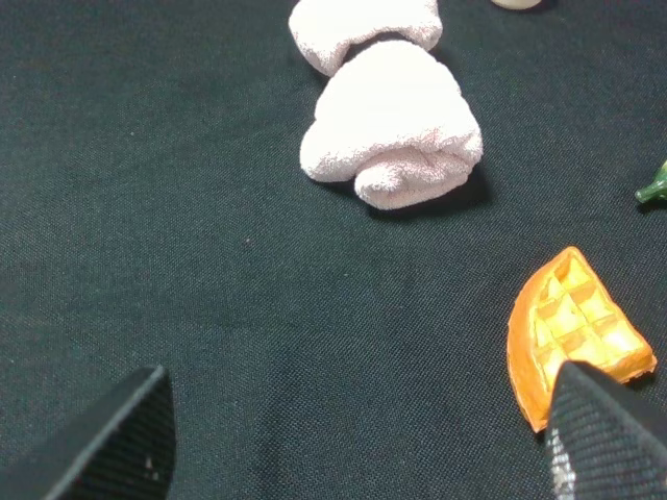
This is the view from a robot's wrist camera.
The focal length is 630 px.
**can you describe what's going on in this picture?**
a robot gripper's dark, ridged fingers poke in at the bottom corners over a dark cloth. there's a bunched-up pale pink towel near the top and a wedge of what looks like a toy waffle on the right. bits of a green item and a whitish item are cut off at the edges.

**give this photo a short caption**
toy waffle and bunched cloth on dark fabric

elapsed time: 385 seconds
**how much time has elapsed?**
385 seconds have elapsed.

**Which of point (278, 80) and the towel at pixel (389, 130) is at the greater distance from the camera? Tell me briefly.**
Looks like point (278, 80).

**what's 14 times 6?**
14 times 6 is 84.

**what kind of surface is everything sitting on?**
it's all on a dark, woven fabric that looks black.

